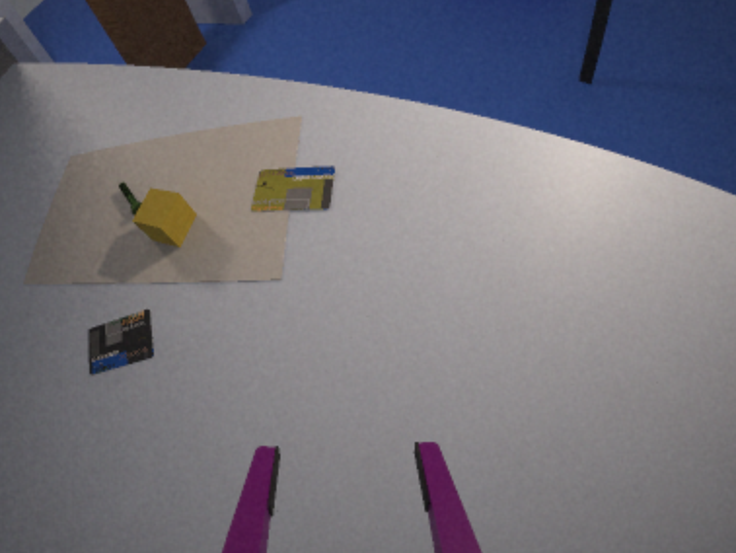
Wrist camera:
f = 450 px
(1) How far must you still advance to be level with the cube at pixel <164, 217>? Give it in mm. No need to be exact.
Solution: 319
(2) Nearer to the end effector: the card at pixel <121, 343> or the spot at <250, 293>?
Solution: spot at <250, 293>
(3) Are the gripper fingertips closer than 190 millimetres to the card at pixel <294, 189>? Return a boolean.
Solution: false
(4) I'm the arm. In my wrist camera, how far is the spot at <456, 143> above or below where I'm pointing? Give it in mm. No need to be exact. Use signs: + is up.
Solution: 38
